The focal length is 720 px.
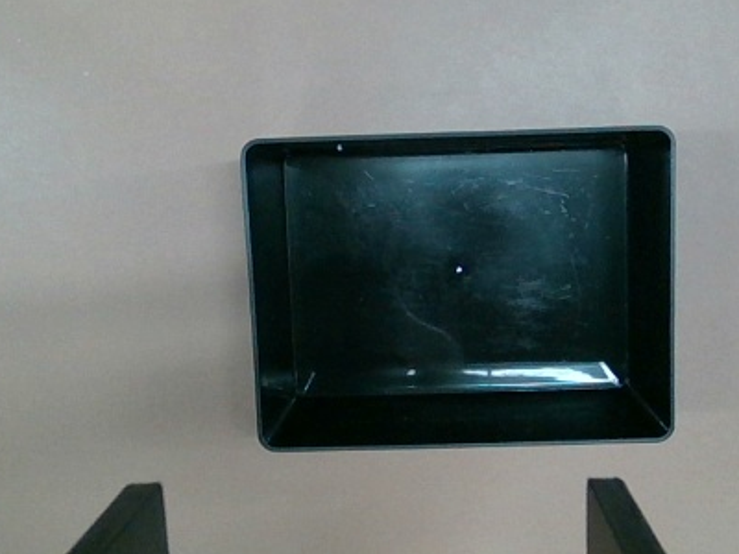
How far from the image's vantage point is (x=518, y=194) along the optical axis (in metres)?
0.618

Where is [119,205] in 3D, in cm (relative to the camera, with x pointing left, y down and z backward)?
(22.4, -6.5, -65.7)

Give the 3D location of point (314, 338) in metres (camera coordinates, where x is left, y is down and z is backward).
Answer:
(0.048, 0.055, -0.660)

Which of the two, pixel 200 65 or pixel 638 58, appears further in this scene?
pixel 200 65

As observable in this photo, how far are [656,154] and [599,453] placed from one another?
0.924 ft

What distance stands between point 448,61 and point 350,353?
0.274 metres

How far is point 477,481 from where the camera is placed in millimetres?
670

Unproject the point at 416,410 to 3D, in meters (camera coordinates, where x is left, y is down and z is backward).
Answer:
(-0.041, 0.114, -0.619)

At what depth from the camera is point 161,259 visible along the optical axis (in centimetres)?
66.2

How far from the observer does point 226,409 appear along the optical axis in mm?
682

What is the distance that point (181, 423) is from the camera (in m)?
0.688

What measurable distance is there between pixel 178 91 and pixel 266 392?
275 millimetres

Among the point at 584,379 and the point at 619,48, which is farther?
the point at 584,379

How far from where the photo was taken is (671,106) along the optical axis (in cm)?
59.3

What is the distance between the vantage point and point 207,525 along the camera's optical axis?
702mm

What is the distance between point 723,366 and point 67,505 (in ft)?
2.049

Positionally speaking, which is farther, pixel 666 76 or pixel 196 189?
pixel 196 189

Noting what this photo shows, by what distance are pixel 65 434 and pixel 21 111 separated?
0.985 ft

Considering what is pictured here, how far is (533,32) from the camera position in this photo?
1.949ft

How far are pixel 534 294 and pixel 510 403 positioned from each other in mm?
98

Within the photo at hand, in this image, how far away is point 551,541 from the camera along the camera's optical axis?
67.2 cm
